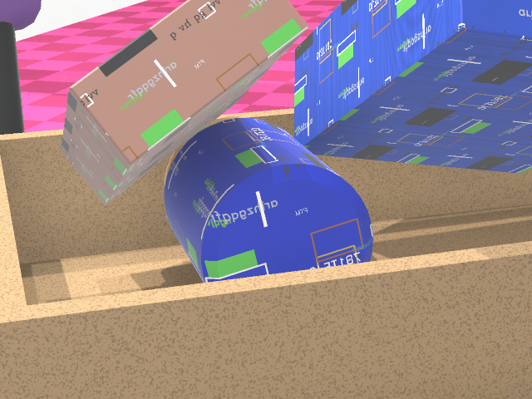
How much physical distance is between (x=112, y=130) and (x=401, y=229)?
11.29 inches

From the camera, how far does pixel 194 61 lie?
41.9 centimetres

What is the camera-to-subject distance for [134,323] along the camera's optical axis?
381 mm

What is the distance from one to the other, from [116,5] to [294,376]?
10.389 ft

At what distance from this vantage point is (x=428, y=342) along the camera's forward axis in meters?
0.415

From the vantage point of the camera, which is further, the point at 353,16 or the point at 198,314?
the point at 353,16

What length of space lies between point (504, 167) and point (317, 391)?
27.6 centimetres

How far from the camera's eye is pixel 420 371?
16.44 inches

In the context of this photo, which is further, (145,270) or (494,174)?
(494,174)

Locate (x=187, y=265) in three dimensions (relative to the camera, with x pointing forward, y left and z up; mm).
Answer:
(612, 43, -36)

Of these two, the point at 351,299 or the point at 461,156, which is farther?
the point at 461,156

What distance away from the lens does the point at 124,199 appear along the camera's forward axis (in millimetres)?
627

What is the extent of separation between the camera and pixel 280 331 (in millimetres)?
397

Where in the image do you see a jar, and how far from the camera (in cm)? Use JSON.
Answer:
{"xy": [261, 204], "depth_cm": 49.6}

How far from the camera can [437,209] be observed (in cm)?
68.2

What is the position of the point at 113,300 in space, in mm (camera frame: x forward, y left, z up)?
(384, 53, -35)

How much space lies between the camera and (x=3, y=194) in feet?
1.657

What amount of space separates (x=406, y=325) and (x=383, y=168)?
0.263m
